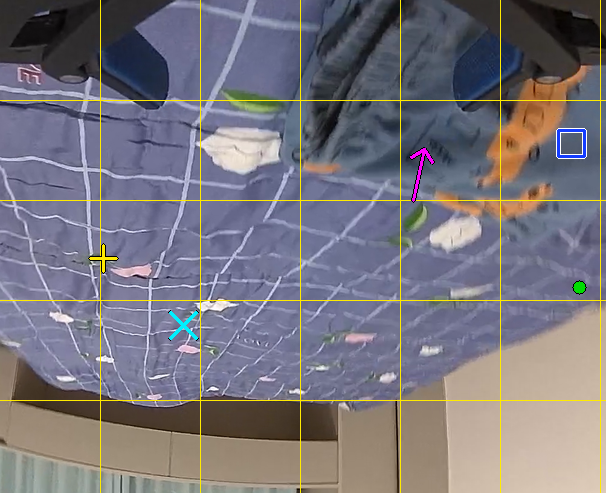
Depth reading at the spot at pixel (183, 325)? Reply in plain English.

Judging by eye, the spot at pixel (183, 325) is 62.4 cm from the camera.

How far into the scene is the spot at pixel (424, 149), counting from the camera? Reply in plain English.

In camera coordinates, the spot at pixel (424, 149) has a depth of 20.8 cm.

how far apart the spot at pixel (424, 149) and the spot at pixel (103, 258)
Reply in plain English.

Taking depth into account, the spot at pixel (424, 149) and the spot at pixel (103, 258) are 30.8 cm apart.

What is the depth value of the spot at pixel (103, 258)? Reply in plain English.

The estimated depth of the spot at pixel (103, 258) from the camera is 38.7 cm.

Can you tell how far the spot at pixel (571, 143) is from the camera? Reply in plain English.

From where the picture was taken, the spot at pixel (571, 143) is about 22.1 cm away.

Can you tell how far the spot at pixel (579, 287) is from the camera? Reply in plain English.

The spot at pixel (579, 287) is at a depth of 49.1 cm.

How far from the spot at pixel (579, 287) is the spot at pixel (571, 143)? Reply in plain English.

The real-world distance between the spot at pixel (571, 143) and the spot at pixel (579, 287) is approximately 35.3 cm.

